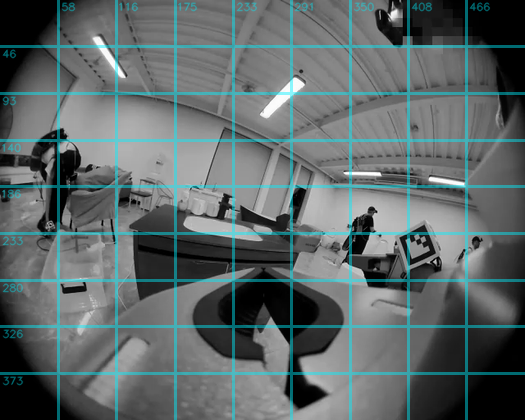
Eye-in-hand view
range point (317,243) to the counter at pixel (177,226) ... 3.44 m
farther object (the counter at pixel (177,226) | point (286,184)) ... point (286,184)
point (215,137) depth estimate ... 2.87 m
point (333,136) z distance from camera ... 2.51 m
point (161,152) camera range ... 2.33 m
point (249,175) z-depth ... 3.62 m
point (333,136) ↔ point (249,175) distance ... 2.48 m
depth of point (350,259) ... 0.23 m
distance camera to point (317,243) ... 3.22 m
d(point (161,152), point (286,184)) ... 3.79 m
